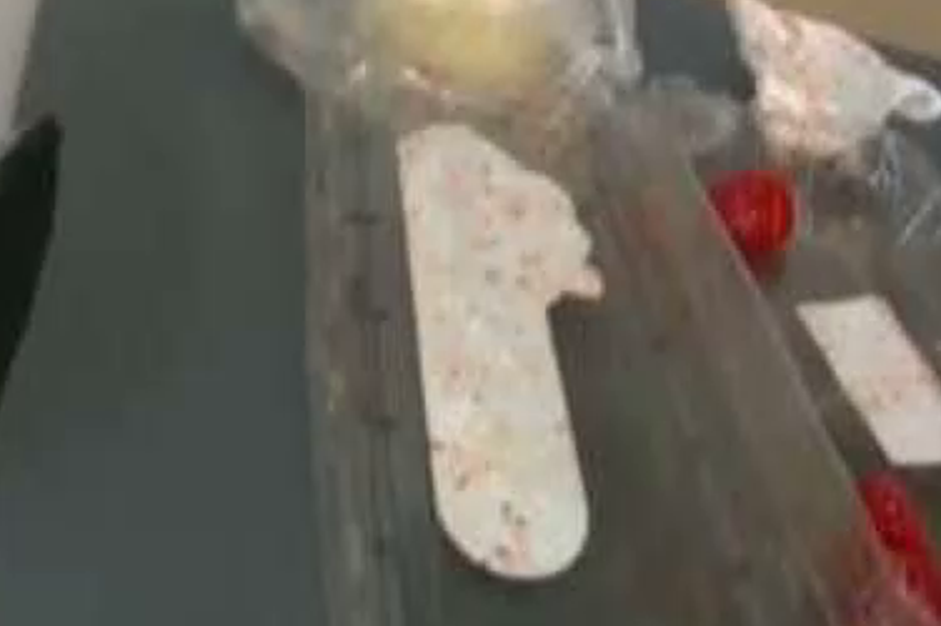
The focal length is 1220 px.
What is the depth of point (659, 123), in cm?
39.9
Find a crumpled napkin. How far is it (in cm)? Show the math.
Pixel: (814, 73)
Endpoints: (801, 158), (846, 31)
Size in the image = sqrt((846 - 801)^2 + (158 - 31)^2) = 135 px
Physical size ≈ 4.8 cm
Depth = focal length * physical size / size in the image = 1220 * 4.8 / 135 = 43.4 cm
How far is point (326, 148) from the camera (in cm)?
36.7
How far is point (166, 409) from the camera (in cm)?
27.6
